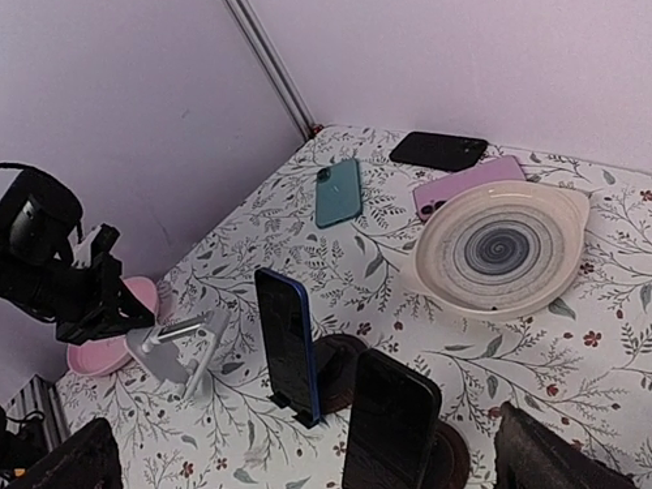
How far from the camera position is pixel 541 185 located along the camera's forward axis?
0.461 meters

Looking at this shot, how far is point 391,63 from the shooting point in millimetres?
613

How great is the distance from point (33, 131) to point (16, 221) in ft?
1.205

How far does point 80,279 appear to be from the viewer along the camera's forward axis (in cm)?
39.1

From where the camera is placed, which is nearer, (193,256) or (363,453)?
(363,453)

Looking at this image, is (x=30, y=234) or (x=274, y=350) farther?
(x=274, y=350)

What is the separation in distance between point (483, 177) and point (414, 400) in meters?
0.365

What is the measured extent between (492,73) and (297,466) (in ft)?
1.627

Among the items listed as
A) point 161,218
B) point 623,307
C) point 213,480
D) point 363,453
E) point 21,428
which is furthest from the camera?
point 161,218

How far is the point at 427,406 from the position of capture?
0.254 meters

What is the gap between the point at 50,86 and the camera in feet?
1.901

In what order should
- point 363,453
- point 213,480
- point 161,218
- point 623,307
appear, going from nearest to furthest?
point 363,453 < point 623,307 < point 213,480 < point 161,218

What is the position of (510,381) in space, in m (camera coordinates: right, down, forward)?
(0.162, 0.121, 0.357)

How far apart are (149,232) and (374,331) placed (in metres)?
0.493

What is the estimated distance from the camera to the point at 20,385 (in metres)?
0.672

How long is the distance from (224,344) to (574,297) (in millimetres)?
409

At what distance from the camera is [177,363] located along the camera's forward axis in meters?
0.467

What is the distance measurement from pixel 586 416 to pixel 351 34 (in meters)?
0.586

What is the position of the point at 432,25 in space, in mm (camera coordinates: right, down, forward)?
(139, -277, 509)

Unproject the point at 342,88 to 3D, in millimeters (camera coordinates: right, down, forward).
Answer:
(30, -274, 747)

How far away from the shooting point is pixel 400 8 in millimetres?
522

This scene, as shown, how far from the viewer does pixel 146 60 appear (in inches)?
26.30
